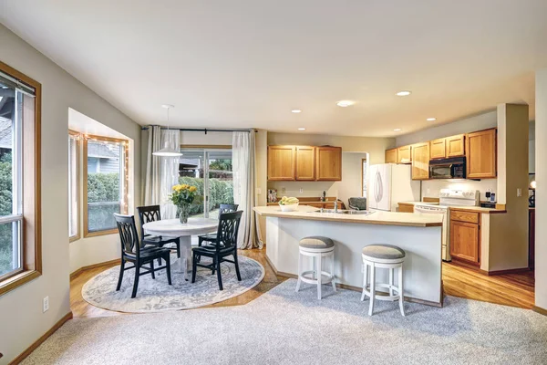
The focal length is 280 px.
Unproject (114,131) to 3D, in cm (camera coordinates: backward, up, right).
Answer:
(-433, 77, -242)

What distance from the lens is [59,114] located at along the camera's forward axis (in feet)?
8.77

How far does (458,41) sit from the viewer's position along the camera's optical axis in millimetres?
2254

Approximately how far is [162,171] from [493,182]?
5783 mm

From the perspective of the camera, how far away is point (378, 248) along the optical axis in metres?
2.97

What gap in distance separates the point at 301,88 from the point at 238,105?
111 cm

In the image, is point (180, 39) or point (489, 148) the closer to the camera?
point (180, 39)

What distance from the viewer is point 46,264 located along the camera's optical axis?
2463 mm

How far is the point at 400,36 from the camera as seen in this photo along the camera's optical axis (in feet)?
7.12

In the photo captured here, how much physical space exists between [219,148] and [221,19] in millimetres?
3986

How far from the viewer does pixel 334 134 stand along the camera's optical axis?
6535 mm

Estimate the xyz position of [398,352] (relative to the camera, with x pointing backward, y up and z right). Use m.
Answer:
(-2.21, -1.32, 0.97)

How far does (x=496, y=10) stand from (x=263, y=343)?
2919 mm

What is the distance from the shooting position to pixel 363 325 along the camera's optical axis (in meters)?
2.63

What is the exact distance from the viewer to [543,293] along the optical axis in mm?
2846

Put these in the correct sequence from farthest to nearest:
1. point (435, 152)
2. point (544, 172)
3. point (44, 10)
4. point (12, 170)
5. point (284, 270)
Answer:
point (435, 152) → point (284, 270) → point (544, 172) → point (12, 170) → point (44, 10)

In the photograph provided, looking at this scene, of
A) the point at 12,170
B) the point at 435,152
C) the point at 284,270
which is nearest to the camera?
the point at 12,170

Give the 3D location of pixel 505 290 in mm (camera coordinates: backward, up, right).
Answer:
(-3486, -1324, 2843)

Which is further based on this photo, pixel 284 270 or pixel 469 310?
pixel 284 270

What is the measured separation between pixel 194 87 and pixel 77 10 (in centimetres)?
153

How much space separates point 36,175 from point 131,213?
291 cm

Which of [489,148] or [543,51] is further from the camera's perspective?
[489,148]

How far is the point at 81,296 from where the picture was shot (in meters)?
3.31
